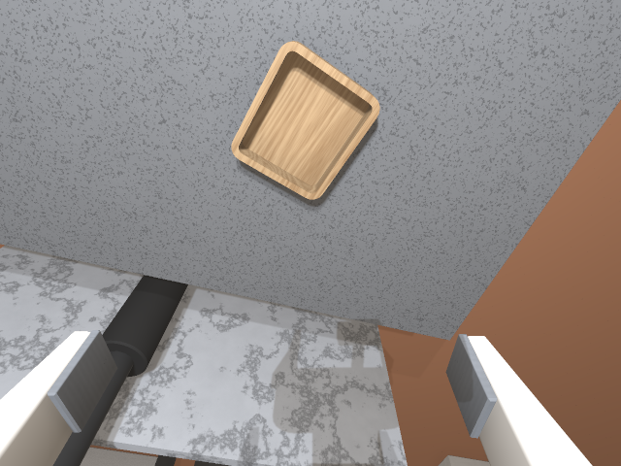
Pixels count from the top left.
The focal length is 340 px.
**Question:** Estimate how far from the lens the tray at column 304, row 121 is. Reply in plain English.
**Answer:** That's 37.3 cm.

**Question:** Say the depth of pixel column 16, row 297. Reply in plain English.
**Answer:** 67.5 cm.

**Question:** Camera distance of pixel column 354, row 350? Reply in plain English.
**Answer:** 79.8 cm or so.

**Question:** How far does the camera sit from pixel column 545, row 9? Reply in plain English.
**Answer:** Looks like 32.0 cm.

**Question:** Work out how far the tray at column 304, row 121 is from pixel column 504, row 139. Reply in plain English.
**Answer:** Straight line: 22.8 cm.

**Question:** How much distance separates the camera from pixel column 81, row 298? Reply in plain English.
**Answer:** 71.4 cm from the camera.

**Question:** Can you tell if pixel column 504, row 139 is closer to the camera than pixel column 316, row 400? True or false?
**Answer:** True.

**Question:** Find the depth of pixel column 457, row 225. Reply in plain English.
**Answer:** Depth: 44.2 cm.

